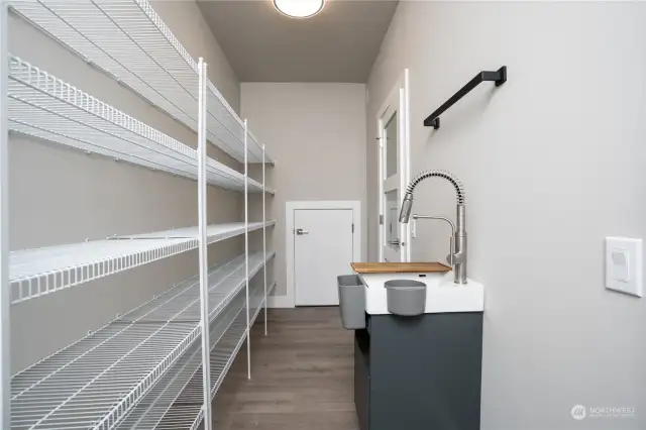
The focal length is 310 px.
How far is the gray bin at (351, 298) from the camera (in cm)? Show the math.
Edge pixels: (350, 274), (354, 329)
Actual size ≈ 21.4 cm
Size in pixels = √((354 - 350)² + (329 - 274)²) = 55 px
Distance from the camera = focal length × actual size / size in pixels = 310 × 21.4 / 55 = 120.6 cm
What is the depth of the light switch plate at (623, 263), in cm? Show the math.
Edge pixels: (623, 237), (623, 293)
Actual size ≈ 11.6 cm
Size in pixels = 293 - 237 = 56 px
Distance from the camera = focal length × actual size / size in pixels = 310 × 11.6 / 56 = 64.2 cm
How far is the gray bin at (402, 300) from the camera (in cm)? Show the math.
Edge pixels: (386, 297), (426, 297)
Actual size ≈ 13.8 cm
Size in pixels = 426 - 386 = 40 px
Distance from the camera = focal length × actual size / size in pixels = 310 × 13.8 / 40 = 107.0 cm
